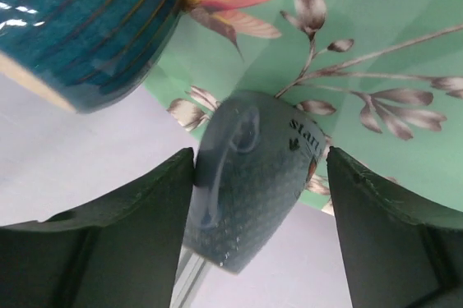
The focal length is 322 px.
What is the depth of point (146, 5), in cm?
11.7
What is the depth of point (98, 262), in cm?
6.3
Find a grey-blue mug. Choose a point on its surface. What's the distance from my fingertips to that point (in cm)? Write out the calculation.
Where the fingertips would meet: at (261, 151), depth ~ 14.9 cm
Grey-blue mug: at (247, 194), depth ~ 15.3 cm
Forward = object depth - fingertip depth = 15.3 - 14.9 = 0.4 cm
Right of the fingertips ~ -0.7 cm
Down from the fingertips ~ 2.1 cm
Total distance = sqrt(forward**2 + right**2 + down**2) = sqrt(0.4**2 + (-0.7)**2 + 2.1**2) = 2.2 cm
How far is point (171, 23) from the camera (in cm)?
13.6
